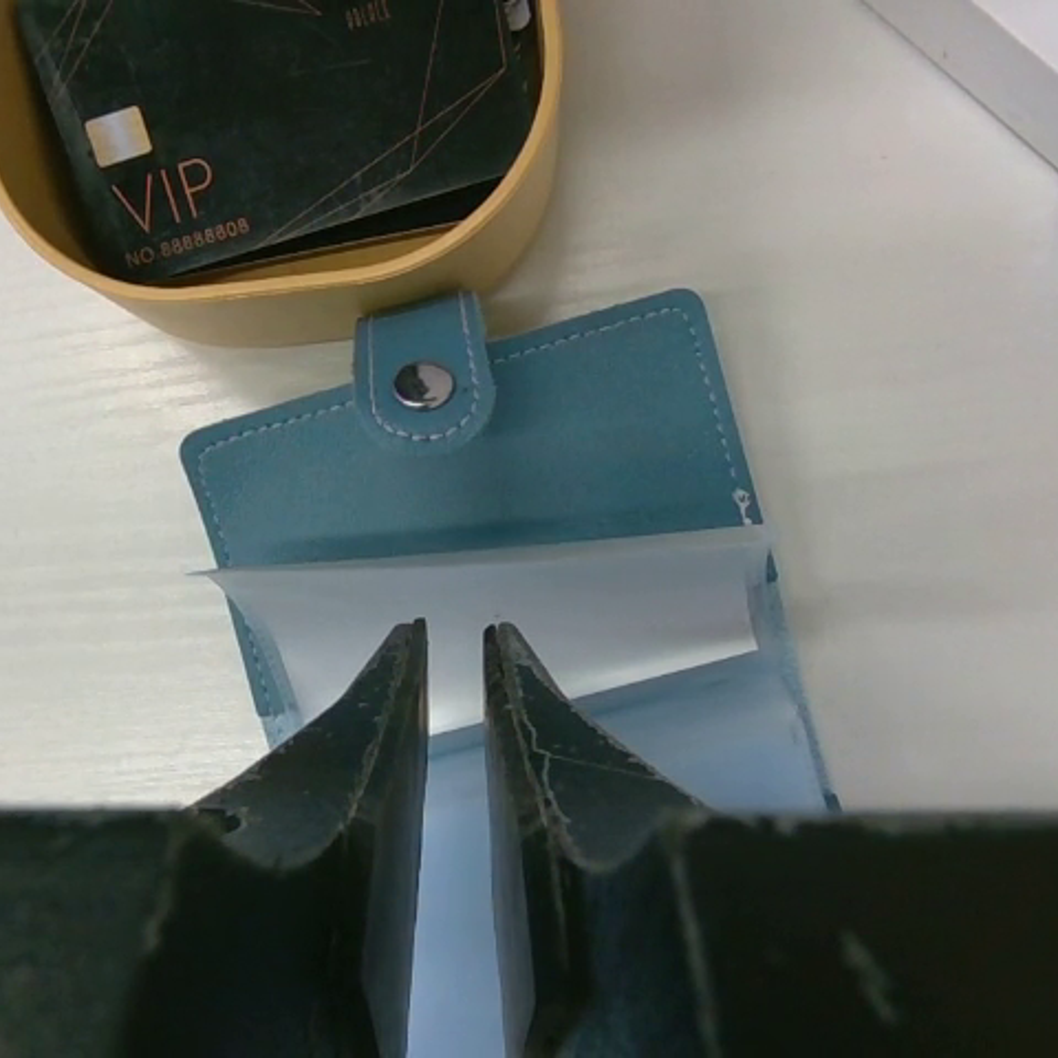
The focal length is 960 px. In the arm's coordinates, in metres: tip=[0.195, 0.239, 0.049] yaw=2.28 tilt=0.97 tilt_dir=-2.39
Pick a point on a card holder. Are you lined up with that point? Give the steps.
Card holder: at (525, 441)
Where the gripper would land, going straight down: (460, 636)
Error right in the picture ≈ 0.012 m
Error up in the picture ≈ 0.037 m
Picture right, in the arm's axes = (cos(yaw), sin(yaw)) = (cos(2.28), sin(2.28)) = (-0.651, 0.759)
Picture up, in the arm's axes = (-sin(yaw), cos(yaw)) = (-0.759, -0.651)
Move = error right × picture right + error up × picture up = 0.012 × (-0.651, 0.759) + 0.037 × (-0.759, -0.651) = (-0.036, -0.015) m
Goal = tip + move = (0.195, 0.239) + (-0.036, -0.015) = (0.159, 0.224) m
Length of the move = √((-0.036)² + (-0.015)²) = 0.039 m
Lined up (within 0.02 m)? 0.039 ≥ 0.02, so no
